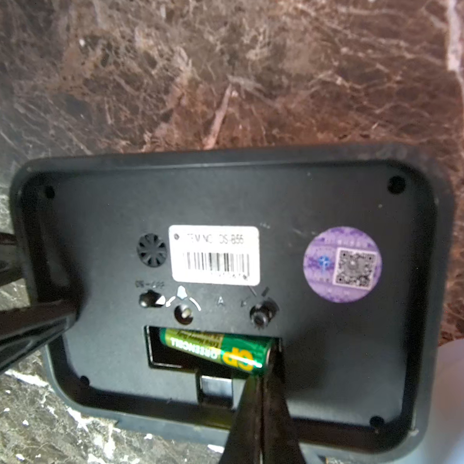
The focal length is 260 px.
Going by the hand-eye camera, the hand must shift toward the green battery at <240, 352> up.
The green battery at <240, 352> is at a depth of 9.3 centimeters.
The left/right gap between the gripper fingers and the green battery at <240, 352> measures 0.7 centimeters left.
